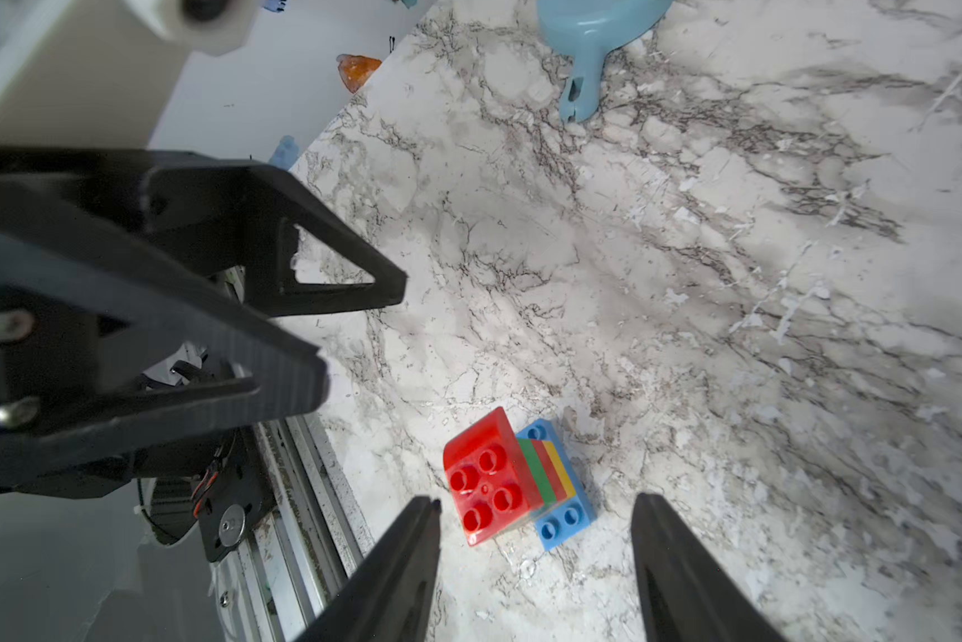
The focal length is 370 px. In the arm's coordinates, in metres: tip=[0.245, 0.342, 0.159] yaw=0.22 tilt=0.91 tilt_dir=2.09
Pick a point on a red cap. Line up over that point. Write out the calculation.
Red cap: at (487, 476)
Going straight down, the gripper lands at: (619, 494)
Error right in the picture ≈ -0.043 m
Error up in the picture ≈ 0.010 m
Picture right, in the arm's axes = (cos(yaw), sin(yaw)) = (cos(0.22), sin(0.22)) = (0.976, 0.218)
Picture up, in the arm's axes = (-sin(yaw), cos(yaw)) = (-0.218, 0.976)
Move = error right · picture right + error up · picture up = -0.043 · (0.976, 0.218) + 0.010 · (-0.218, 0.976) = (-0.044, 0.000) m
New position = tip + move = (0.245, 0.342) + (-0.044, 0.000) = (0.201, 0.342) m
Length of the move = √((-0.044)² + 0.000²) = 0.044 m
Lined up to begin with (within 0.02 m)? 0.044 ≥ 0.02, so no
